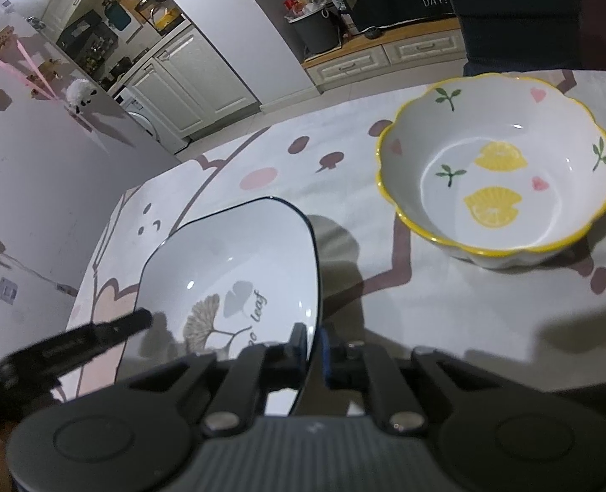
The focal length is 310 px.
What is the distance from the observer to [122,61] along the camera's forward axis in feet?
7.00

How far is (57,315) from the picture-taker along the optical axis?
602mm

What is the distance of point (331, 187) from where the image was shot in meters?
0.24

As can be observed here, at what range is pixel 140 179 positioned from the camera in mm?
869

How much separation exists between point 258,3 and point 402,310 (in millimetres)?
1845

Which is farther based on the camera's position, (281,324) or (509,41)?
(509,41)

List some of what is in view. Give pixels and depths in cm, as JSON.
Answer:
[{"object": "lemon-print bowl", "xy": [497, 176], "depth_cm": 17.2}, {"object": "cartoon tablecloth", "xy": [440, 310], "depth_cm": 15.3}, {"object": "white plate", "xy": [239, 263], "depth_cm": 20.9}]

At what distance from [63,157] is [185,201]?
61.7 cm

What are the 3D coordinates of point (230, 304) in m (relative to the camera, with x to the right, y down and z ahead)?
(-0.049, 0.039, 0.204)

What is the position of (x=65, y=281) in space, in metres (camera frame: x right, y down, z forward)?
(-0.621, 0.084, 0.636)

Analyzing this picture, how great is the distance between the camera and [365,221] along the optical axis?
0.21 meters

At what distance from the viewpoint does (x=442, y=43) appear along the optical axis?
1.34 m

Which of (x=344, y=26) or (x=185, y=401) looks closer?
(x=185, y=401)

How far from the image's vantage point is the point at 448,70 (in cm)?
137.1

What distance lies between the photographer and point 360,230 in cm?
20.7

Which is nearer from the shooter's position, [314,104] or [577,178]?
[577,178]

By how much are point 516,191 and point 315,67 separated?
73.06 inches

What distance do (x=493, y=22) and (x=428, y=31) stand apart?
91.6cm
